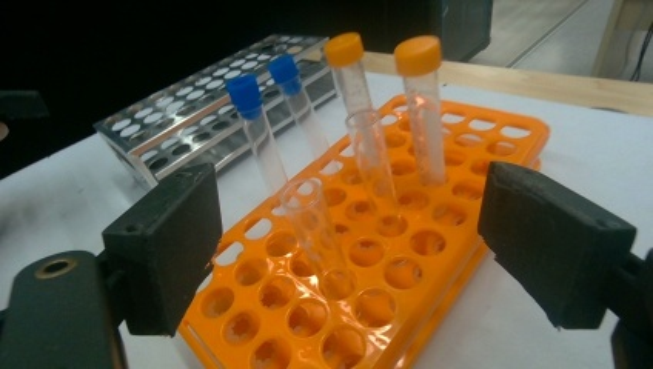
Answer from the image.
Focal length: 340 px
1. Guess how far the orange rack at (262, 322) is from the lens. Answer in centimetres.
15.7 centimetres
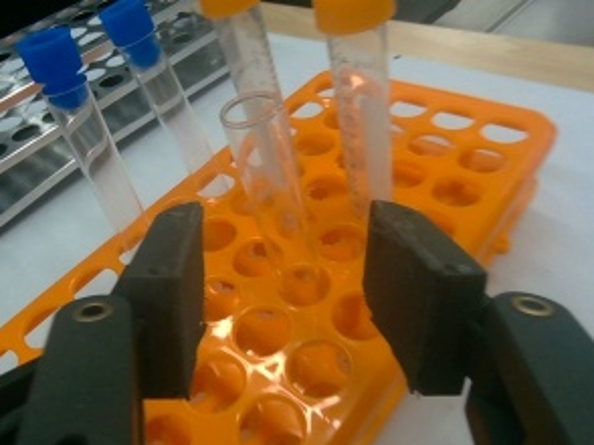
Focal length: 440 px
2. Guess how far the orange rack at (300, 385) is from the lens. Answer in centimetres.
12.8 centimetres
